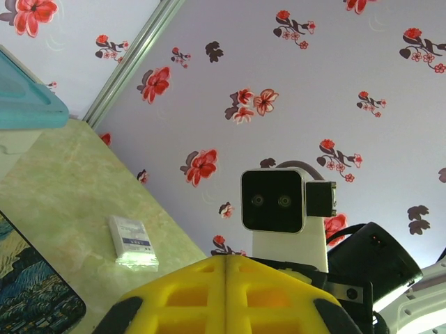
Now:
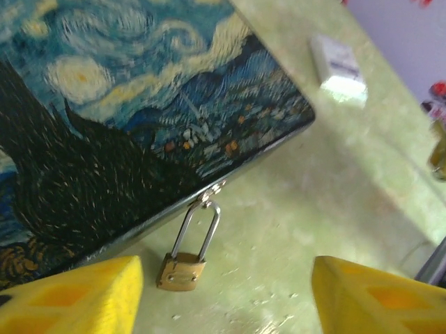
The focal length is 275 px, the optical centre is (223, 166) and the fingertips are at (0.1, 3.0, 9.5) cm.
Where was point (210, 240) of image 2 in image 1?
out of view
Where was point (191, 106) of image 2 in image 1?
out of view
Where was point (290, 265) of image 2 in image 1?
out of view
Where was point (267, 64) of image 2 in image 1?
[39, 274]
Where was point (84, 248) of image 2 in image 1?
out of view
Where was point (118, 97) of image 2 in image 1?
out of view
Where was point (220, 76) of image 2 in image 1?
out of view
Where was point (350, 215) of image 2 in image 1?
out of view
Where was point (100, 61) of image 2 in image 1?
out of view
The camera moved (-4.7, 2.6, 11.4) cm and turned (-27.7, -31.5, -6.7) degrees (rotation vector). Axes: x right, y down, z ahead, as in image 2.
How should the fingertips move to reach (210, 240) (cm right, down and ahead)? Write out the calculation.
In image 1: out of view, so can't triangulate
Depth ≈ 23.5 cm
Right of the camera = (x - centre x) · depth / focal length = (210 - 223) · 23.5 / 275 = -1.1 cm
Down from the camera = (y - centre y) · depth / focal length = (240 - 166) · 23.5 / 275 = 6.3 cm
From the fingertips = (right, down, depth) - fingertips = (-1.1, 6.3, 23.5) - (0.1, 3.0, 9.5) = (-1.2, 3.3, 14.0) cm
Between the fingers? no
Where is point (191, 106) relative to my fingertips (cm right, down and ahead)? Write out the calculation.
In image 1: out of view, so can't triangulate
Depth ≈ 17.6 cm
Right of the camera = (x - centre x) · depth / focal length = (191 - 223) · 17.6 / 275 = -2.0 cm
Down from the camera = (y - centre y) · depth / focal length = (106 - 166) · 17.6 / 275 = -3.8 cm
From the fingertips = (right, down, depth) - fingertips = (-2.0, -3.8, 17.6) - (0.1, 3.0, 9.5) = (-2.1, -6.8, 8.1) cm
Between the fingers? no
